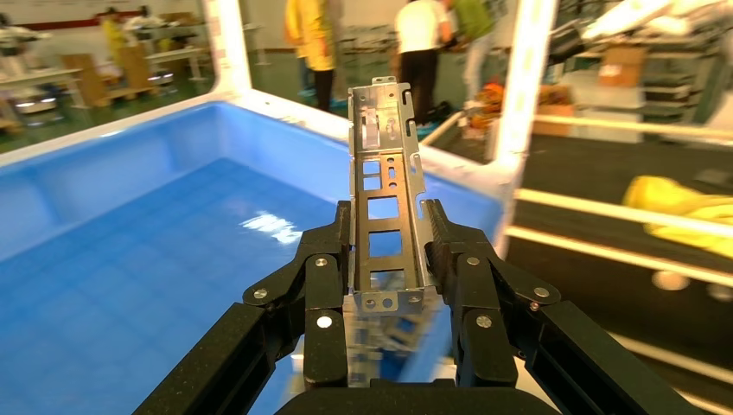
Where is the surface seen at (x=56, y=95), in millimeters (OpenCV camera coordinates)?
(-2890, -1085, 3465)

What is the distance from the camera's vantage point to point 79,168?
34.1 centimetres

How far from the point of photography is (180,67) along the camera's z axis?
14.010ft

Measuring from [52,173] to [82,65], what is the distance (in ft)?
13.847

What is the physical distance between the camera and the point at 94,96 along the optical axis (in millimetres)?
3666

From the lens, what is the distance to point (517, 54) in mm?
418

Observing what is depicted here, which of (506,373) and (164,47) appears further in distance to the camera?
(164,47)

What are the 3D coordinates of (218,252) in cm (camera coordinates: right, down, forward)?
(-13.9, 3.7, 35.0)

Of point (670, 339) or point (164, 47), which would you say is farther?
point (164, 47)

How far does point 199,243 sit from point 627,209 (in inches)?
35.78

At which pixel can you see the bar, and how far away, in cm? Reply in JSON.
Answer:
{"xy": [385, 228], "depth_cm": 16.4}

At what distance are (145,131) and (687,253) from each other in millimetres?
1051

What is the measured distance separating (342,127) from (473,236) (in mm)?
485

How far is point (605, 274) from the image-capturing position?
127.9 cm

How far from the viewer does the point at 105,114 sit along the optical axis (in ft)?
11.933

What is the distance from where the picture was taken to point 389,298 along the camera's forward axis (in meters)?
0.144

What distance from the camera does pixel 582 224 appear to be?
0.932 m

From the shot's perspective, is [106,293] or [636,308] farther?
[636,308]
